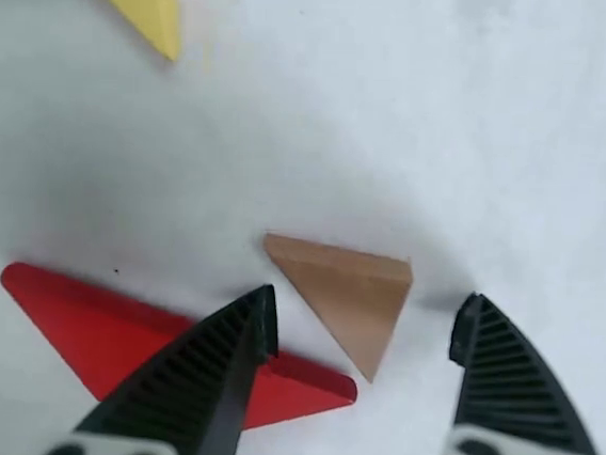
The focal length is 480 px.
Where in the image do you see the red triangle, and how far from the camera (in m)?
[127, 336], 0.120 m

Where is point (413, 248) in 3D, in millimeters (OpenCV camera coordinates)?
(26, 5, 112)

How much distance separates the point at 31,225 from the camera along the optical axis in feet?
0.380

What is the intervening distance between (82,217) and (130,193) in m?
0.014

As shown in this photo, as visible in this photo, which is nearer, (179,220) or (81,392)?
(179,220)

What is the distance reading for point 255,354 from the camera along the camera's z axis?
112 mm

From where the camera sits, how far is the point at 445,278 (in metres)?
0.115

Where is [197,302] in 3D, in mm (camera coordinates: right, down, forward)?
(-27, 19, 124)

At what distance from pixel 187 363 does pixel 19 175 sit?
58 millimetres

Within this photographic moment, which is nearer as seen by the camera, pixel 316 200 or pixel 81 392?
pixel 316 200

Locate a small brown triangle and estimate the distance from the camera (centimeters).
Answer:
(347,287), 11.0 centimeters

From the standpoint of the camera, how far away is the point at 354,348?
11.8 centimetres

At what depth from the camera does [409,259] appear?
11.3cm

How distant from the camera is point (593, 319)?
11.8cm

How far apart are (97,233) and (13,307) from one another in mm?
38

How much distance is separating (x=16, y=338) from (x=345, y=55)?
4.62 inches

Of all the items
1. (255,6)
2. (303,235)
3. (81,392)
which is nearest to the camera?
(255,6)

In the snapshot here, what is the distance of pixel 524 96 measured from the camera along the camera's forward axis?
0.094 metres

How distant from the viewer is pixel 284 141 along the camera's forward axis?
101 millimetres
